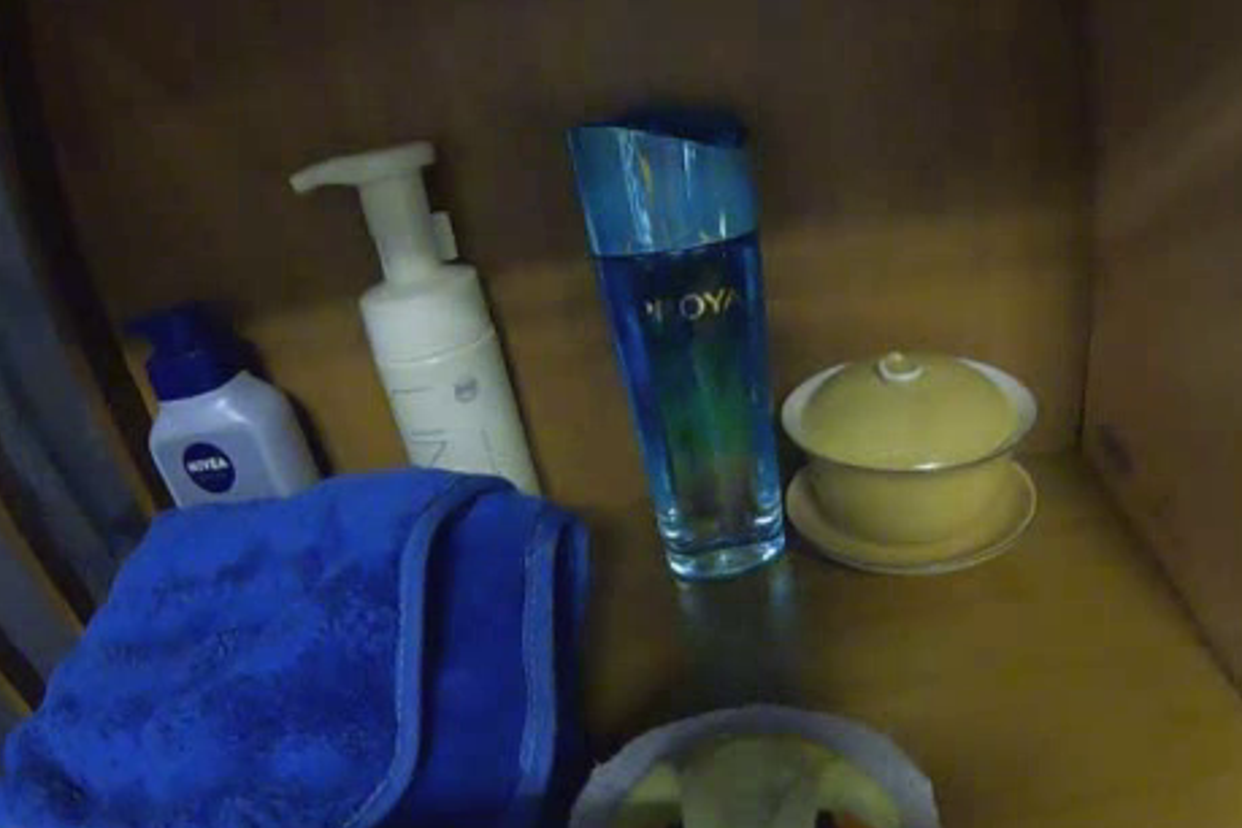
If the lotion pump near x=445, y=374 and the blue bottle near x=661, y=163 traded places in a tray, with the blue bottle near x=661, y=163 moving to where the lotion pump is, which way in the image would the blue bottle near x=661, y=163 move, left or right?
left
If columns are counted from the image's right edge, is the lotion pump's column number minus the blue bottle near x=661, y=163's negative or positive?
positive
